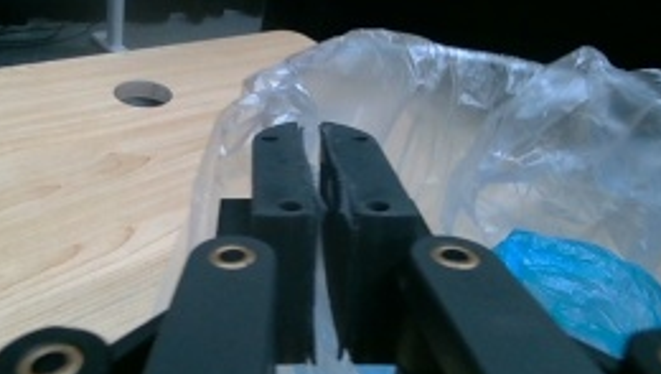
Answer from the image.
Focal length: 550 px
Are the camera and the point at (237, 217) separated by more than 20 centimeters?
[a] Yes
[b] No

[b]

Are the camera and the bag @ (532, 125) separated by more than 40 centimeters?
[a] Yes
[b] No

[b]

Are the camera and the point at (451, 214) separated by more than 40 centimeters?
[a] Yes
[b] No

[b]

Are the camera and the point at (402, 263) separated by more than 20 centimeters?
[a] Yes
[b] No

[b]

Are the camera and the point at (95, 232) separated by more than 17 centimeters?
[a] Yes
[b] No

[a]

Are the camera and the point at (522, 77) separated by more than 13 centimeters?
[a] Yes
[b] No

[a]

